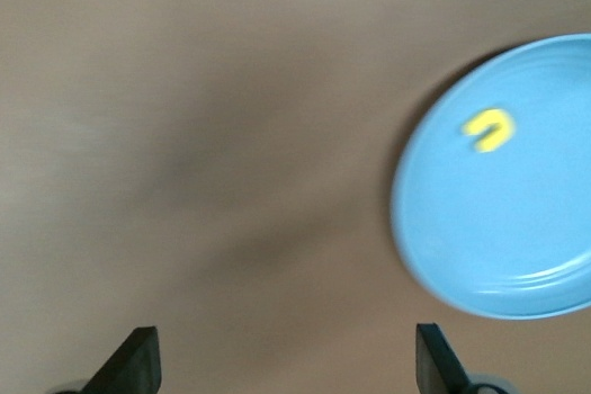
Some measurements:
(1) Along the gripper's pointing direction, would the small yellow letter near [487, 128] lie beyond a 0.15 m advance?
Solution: no
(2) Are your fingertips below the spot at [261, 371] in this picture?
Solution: No.
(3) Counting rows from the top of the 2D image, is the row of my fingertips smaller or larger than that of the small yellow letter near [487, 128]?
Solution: The row number is larger for the fingertips.
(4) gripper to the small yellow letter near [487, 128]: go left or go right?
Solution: My answer: right.
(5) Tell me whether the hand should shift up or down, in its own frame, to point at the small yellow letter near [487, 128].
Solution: Go up.
